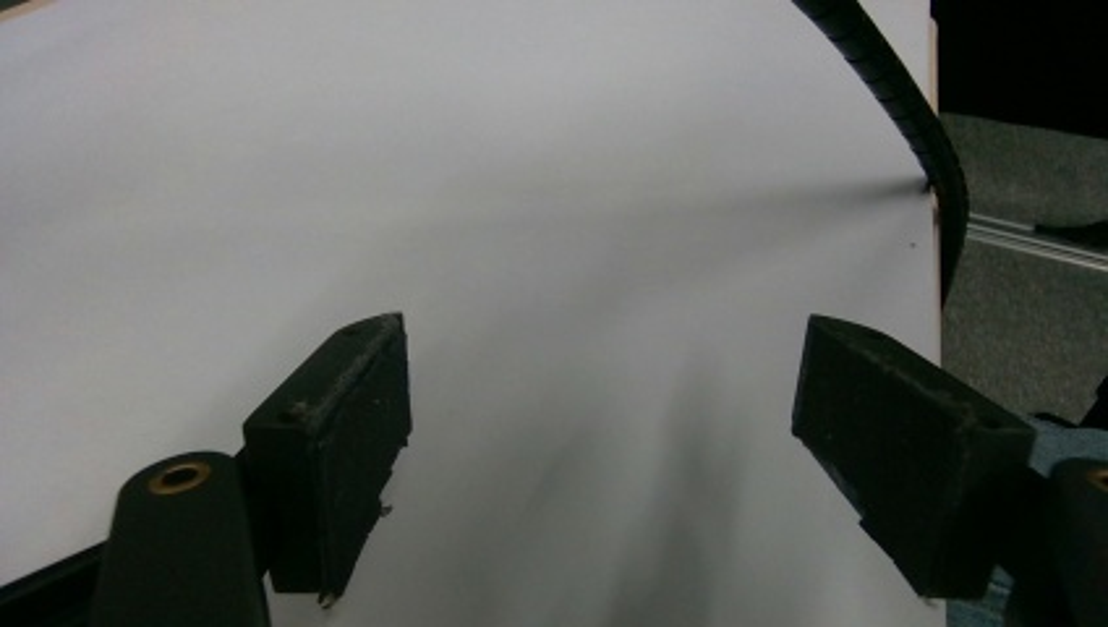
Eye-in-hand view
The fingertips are 48 millimeters off the table.
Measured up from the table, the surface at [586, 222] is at 0 millimeters.
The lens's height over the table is 139 millimeters.
